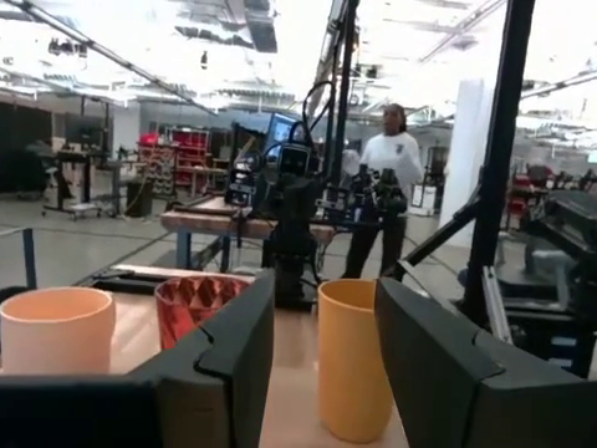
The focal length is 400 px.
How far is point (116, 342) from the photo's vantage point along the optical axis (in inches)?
22.04

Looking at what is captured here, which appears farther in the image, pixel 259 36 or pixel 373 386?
pixel 259 36

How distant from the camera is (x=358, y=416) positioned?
1.097ft

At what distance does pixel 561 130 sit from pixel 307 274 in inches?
202.37

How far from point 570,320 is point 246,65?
4.690 metres

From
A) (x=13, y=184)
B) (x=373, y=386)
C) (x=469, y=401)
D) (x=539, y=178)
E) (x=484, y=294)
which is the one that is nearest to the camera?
(x=469, y=401)

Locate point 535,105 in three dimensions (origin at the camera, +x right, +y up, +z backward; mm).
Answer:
(2767, 1387, -4700)

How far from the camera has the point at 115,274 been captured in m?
0.815

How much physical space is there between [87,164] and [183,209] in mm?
3494

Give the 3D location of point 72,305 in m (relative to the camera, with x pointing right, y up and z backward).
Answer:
(-0.215, -0.078, -0.379)

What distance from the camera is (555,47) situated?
13.503ft

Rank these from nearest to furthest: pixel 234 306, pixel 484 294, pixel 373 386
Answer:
pixel 234 306 < pixel 373 386 < pixel 484 294

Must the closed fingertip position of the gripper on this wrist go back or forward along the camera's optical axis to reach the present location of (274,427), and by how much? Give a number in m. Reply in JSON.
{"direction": "forward", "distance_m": 0.246}

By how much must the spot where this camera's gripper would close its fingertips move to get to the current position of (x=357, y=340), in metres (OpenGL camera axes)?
(0.037, -0.071, -0.203)

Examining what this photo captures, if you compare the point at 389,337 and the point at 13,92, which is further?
the point at 13,92

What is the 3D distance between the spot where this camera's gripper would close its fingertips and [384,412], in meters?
0.276

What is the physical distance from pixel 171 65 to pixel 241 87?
2.890ft

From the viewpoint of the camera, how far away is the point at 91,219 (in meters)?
4.564

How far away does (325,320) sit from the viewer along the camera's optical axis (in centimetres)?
33.0

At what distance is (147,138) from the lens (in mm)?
4901

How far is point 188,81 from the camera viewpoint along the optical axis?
15.943 ft

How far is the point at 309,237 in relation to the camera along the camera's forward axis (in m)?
0.736

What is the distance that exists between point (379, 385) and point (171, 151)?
196.13 inches

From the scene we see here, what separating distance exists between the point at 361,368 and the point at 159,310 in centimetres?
17.0

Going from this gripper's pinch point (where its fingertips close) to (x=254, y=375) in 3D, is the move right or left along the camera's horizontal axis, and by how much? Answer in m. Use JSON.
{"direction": "left", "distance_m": 0.017}

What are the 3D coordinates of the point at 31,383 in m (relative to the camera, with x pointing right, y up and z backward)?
(-0.023, -0.014, -0.034)

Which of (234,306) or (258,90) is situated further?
(258,90)
